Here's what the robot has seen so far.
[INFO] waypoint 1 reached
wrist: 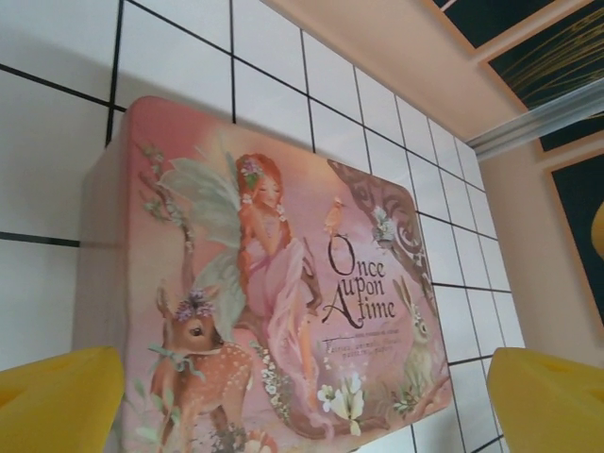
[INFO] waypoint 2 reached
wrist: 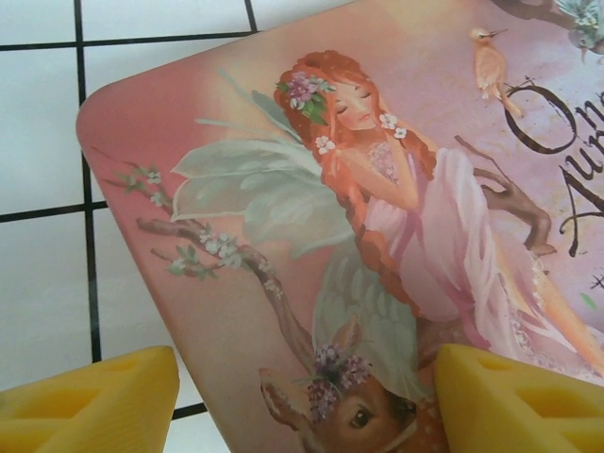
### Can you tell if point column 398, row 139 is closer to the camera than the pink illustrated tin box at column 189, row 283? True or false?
false

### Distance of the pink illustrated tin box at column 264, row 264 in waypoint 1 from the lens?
19.3 centimeters

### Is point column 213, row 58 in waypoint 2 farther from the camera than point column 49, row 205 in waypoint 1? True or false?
false

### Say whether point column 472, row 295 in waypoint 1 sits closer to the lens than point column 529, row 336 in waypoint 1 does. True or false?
true

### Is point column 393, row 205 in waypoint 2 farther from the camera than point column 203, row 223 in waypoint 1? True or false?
false

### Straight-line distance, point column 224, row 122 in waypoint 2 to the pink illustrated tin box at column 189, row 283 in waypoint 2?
4.8 centimeters

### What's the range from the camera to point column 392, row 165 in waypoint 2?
11.1 centimeters

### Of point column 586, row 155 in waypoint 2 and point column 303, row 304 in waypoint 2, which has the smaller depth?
point column 303, row 304 in waypoint 2

